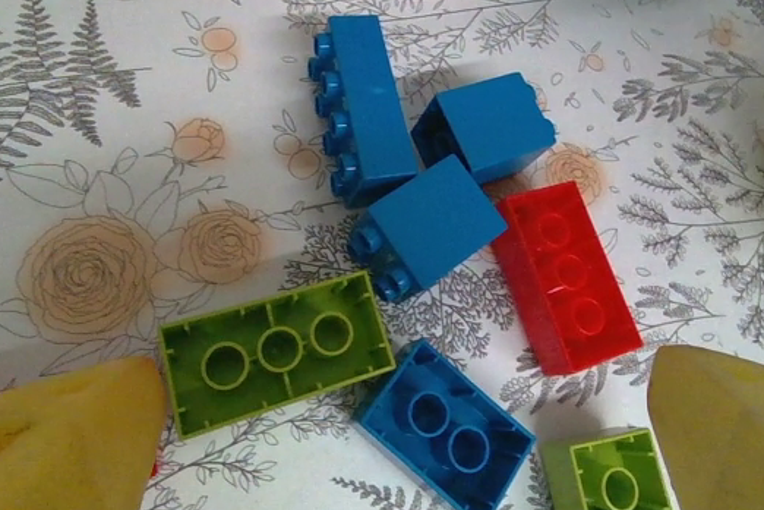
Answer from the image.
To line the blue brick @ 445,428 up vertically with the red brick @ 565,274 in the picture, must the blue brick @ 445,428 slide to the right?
yes

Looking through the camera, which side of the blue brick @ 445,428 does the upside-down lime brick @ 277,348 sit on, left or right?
left

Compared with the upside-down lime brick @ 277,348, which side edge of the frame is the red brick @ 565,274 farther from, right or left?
left

